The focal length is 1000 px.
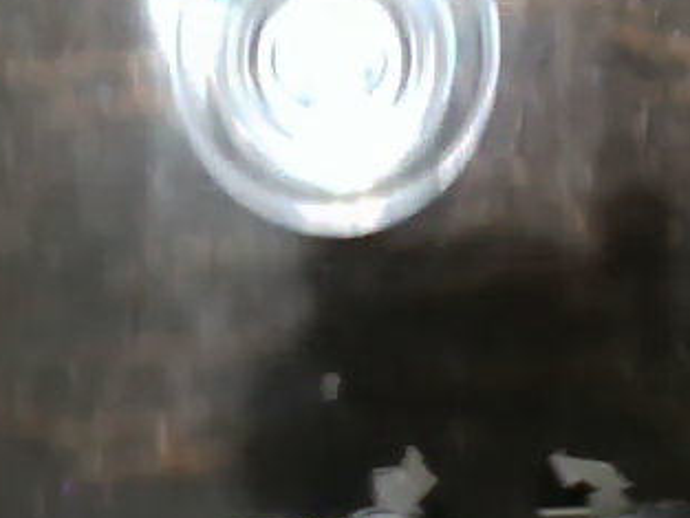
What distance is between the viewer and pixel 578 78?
1.326 feet

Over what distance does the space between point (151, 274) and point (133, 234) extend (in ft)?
0.059

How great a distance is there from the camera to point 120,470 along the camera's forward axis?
0.425 m

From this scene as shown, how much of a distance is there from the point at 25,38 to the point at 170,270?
0.356 feet

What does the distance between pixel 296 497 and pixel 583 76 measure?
0.698 feet

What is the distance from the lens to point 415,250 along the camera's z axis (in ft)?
1.359

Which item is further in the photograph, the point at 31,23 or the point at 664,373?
the point at 664,373

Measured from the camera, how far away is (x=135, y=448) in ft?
1.391

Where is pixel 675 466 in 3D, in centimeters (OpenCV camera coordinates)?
(14.2, 8.9, 43.3)

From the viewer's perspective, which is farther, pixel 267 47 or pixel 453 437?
pixel 453 437

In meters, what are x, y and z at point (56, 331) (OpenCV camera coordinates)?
(-0.121, 0.030, 0.415)

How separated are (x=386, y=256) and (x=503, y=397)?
7.9cm

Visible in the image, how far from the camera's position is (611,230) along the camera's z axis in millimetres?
415

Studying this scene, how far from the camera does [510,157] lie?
16.10 inches

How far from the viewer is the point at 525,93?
1.328 feet

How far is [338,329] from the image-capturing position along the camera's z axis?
0.419 meters

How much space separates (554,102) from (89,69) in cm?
18.7

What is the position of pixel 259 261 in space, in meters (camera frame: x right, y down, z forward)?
(-0.036, 0.001, 0.413)

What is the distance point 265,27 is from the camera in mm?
397

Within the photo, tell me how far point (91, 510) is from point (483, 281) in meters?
0.195

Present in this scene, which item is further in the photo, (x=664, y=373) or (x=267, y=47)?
(x=664, y=373)
